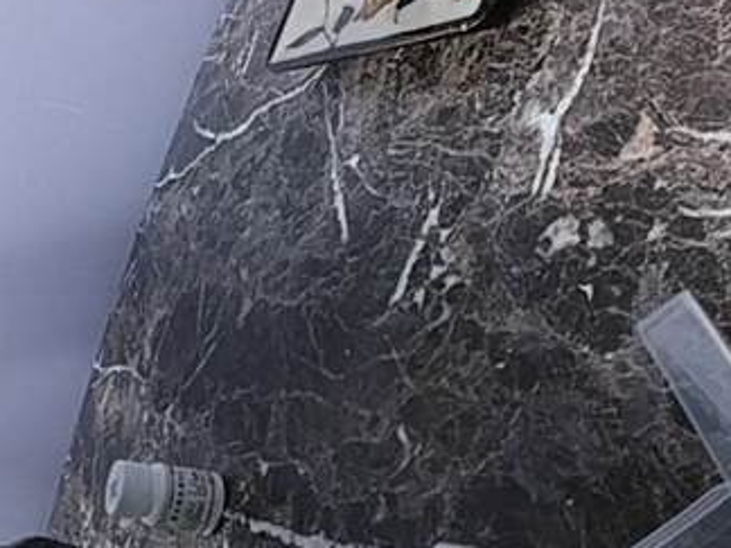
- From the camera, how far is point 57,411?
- Roughly 660 millimeters
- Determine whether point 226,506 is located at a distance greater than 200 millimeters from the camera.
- Yes
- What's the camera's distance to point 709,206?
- Roughly 177 millimeters
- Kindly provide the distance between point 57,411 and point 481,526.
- Roughly 556 millimeters
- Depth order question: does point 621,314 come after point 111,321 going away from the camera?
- No
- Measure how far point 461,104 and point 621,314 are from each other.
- Roughly 124 millimeters
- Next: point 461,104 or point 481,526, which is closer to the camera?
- Point 481,526
